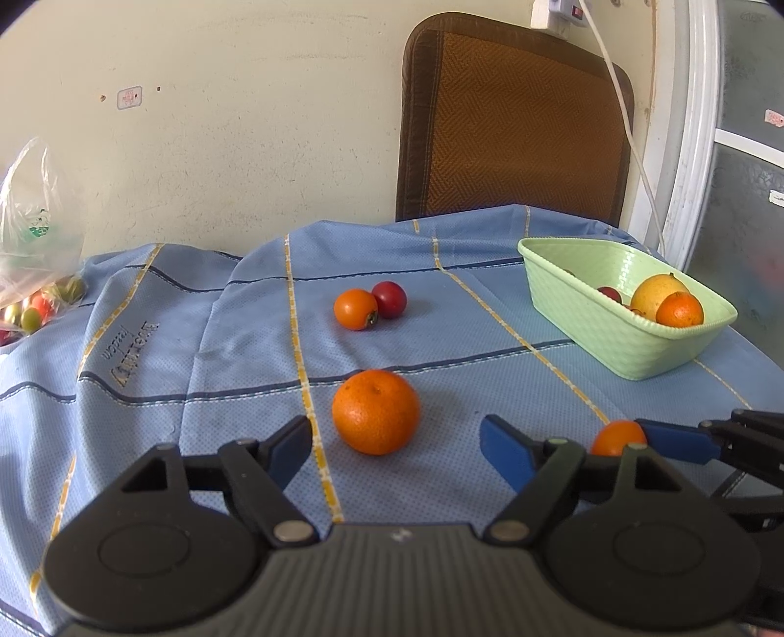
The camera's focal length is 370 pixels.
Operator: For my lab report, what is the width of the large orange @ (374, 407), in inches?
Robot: 1.5 inches wide.
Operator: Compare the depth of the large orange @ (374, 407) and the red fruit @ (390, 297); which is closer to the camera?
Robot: The large orange sits closer.
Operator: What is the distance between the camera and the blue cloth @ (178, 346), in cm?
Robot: I'd say 22.2 centimetres.
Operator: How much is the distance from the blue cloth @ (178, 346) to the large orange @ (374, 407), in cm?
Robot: About 16.4 centimetres apart.
